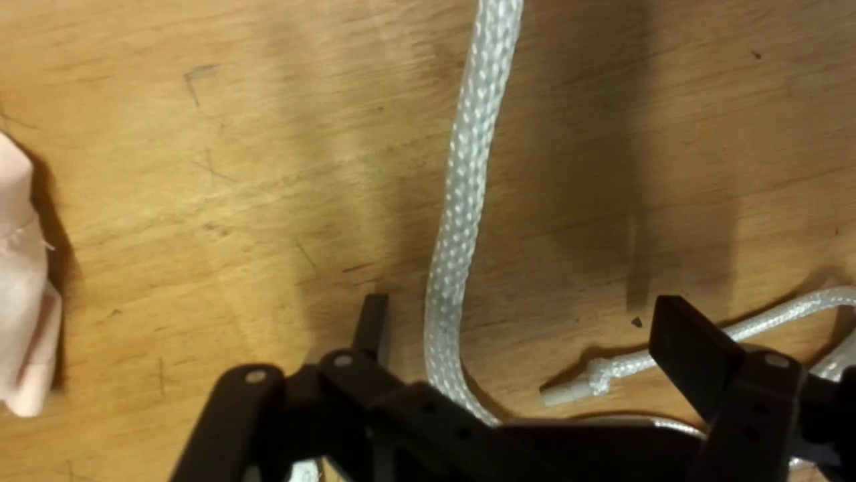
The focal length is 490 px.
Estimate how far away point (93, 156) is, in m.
0.17
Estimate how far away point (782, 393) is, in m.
0.10
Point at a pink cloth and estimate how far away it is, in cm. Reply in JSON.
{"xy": [31, 302], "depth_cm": 16.0}
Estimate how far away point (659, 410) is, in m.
0.19
